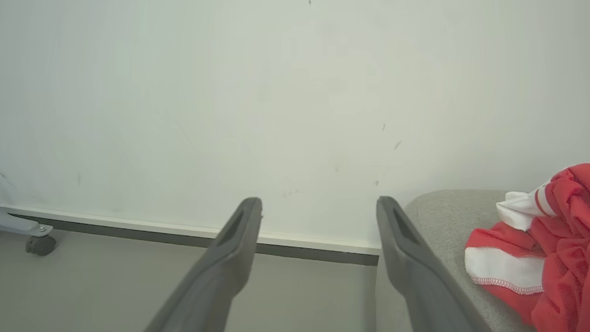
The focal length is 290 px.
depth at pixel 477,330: 5.4 cm
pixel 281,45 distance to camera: 54.4 cm
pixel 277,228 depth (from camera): 73.6 cm
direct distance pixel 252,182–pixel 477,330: 65.0 cm
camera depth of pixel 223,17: 54.7 cm
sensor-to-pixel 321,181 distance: 64.8 cm
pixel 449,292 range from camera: 6.5 cm
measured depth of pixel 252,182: 69.0 cm
